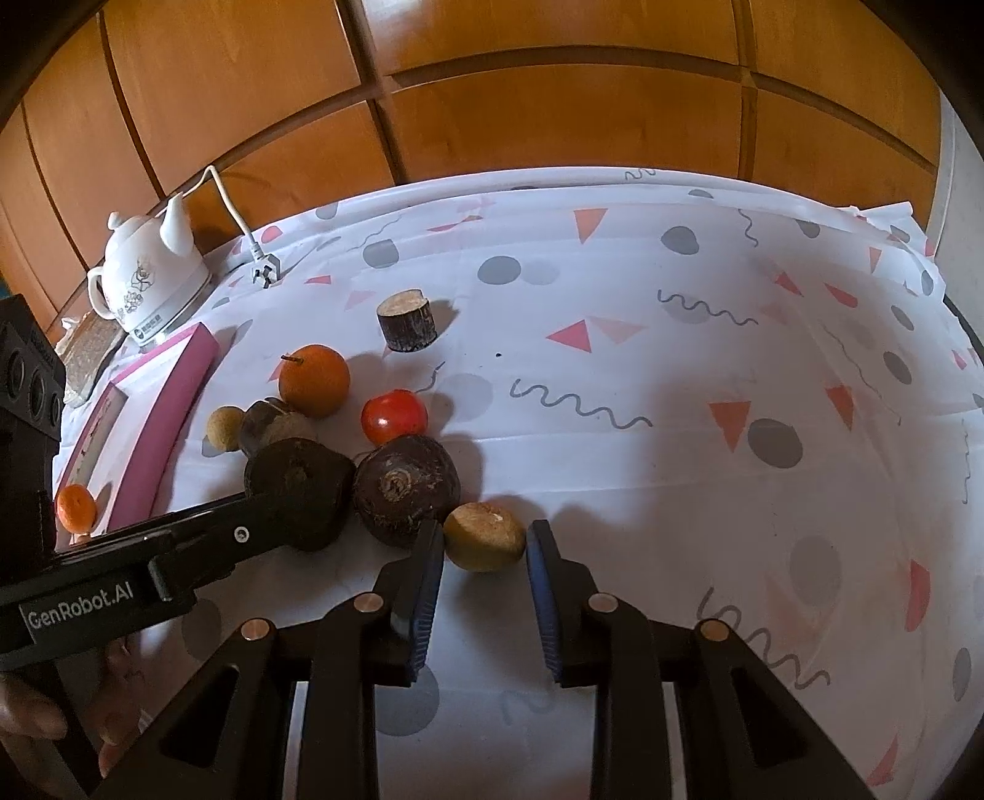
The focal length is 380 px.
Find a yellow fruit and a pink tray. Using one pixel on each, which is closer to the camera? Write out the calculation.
Yellow fruit: pixel (484, 536), depth ≈ 12.0 cm
Pink tray: pixel (179, 407), depth ≈ 20.9 cm
Comparison: 12.0 < 20.9
Closer: yellow fruit
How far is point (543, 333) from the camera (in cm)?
20.6
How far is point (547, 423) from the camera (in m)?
0.17
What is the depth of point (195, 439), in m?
0.20
